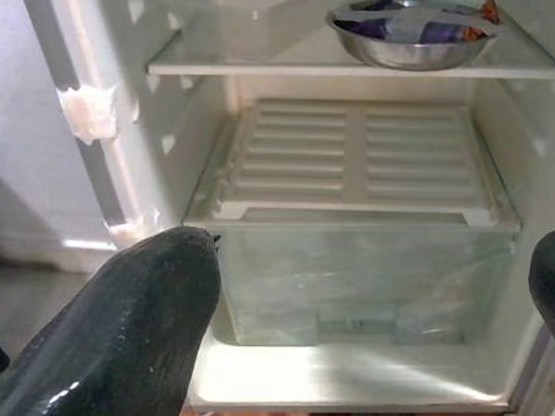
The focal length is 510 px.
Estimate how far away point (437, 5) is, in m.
0.495
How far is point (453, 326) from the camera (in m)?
0.691
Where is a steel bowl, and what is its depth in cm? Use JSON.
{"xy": [415, 35], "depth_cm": 43.0}
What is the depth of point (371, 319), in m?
0.679
